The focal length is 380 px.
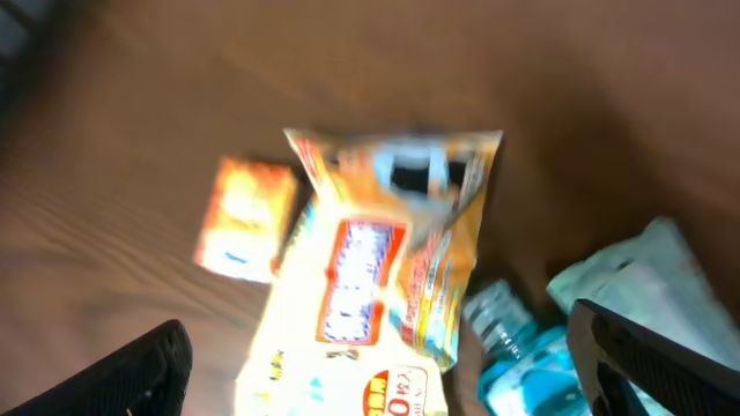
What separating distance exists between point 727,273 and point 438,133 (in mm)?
201

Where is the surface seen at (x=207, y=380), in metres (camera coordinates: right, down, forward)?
(-0.104, 0.114, 0.243)

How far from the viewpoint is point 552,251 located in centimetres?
24.4

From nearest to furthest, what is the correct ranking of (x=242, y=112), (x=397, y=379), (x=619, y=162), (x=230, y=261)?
(x=397, y=379) < (x=230, y=261) < (x=619, y=162) < (x=242, y=112)

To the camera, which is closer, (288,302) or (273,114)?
(288,302)

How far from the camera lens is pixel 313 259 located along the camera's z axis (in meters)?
0.212

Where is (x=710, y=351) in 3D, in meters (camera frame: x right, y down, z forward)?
(0.178, 0.075, 0.192)

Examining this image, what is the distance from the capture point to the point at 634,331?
0.248ft

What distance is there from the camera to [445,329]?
219mm

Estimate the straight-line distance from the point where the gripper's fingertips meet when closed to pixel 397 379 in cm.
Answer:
13.2

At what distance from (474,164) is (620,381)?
0.148 meters

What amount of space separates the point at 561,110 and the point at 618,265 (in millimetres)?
114

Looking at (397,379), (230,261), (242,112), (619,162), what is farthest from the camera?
(242,112)

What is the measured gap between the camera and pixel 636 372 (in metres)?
0.071

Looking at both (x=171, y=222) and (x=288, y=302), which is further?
(x=171, y=222)

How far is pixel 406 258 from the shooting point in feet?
0.694

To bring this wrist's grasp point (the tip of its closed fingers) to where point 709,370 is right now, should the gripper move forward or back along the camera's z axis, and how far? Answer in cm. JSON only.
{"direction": "back", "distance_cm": 3.1}

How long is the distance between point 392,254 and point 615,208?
0.515 ft

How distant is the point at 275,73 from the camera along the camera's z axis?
0.953 ft

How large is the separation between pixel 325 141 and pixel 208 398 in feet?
0.611

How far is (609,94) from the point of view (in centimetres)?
26.5

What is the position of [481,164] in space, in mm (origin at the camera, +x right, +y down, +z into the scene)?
(66, -24, 216)

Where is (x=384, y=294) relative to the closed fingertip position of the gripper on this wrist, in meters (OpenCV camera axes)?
(0.010, 0.015, 0.119)

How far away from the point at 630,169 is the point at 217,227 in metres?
0.276

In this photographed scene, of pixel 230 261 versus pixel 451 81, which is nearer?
pixel 230 261

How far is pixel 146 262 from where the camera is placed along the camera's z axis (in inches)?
10.40

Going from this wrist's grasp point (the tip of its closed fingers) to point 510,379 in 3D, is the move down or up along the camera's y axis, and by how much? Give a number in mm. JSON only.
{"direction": "down", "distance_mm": 59}
